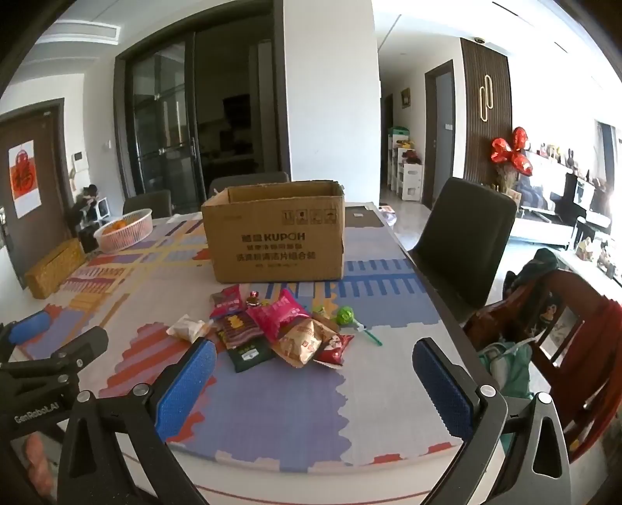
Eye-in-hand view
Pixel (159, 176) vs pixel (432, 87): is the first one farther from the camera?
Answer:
no
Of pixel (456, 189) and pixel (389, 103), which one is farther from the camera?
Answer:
pixel (389, 103)
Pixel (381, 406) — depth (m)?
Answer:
approx. 0.21 m
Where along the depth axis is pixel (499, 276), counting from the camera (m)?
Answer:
approx. 1.51 m
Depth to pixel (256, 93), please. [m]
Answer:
approx. 1.41 m
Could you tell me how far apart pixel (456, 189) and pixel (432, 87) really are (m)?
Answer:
approx. 3.12 m
